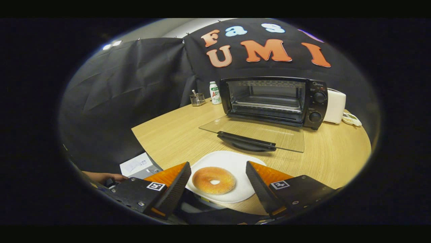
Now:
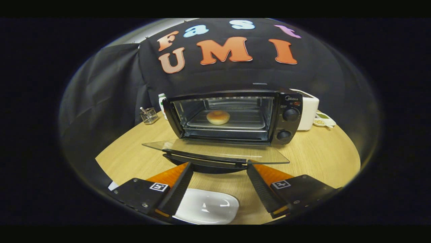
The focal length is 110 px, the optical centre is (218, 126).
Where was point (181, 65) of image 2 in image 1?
[228, 61]
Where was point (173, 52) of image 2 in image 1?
[220, 48]
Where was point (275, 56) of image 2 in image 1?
[311, 59]
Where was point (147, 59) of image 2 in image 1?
[195, 53]
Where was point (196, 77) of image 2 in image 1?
[242, 72]
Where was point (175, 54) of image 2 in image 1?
[222, 51]
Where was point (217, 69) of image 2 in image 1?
[261, 67]
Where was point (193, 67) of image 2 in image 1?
[240, 63]
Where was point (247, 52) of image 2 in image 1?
[286, 54]
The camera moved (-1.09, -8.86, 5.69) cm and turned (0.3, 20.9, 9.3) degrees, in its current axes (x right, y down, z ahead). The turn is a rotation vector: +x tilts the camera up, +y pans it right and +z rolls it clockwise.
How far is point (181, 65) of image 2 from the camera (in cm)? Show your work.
Match in image 1: (228, 61)
Lens distortion: too large to triangulate
Estimated depth ~ 78.9 cm
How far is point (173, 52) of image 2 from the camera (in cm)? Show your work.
Match in image 1: (220, 48)
Lens distortion: too large to triangulate
Estimated depth ~ 69.9 cm
